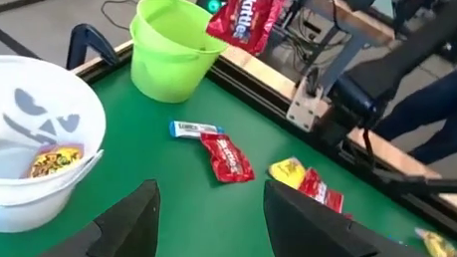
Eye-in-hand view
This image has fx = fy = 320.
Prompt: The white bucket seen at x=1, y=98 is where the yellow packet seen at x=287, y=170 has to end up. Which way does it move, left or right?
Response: left

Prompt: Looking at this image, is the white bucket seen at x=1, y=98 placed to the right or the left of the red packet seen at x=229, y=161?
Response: left

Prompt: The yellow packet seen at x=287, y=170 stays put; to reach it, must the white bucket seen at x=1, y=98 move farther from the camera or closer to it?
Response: farther

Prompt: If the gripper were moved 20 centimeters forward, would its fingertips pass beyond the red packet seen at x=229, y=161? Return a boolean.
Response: false

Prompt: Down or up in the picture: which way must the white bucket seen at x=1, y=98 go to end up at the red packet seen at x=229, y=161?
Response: down

